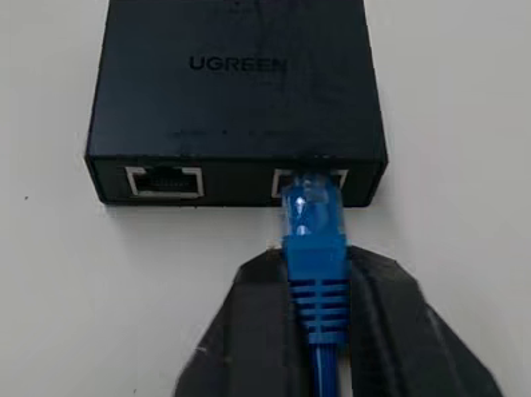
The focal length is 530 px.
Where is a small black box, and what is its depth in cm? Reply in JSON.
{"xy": [236, 83], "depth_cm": 10.7}
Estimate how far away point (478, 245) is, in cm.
11.3
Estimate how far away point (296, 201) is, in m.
0.102
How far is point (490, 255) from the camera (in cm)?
11.2
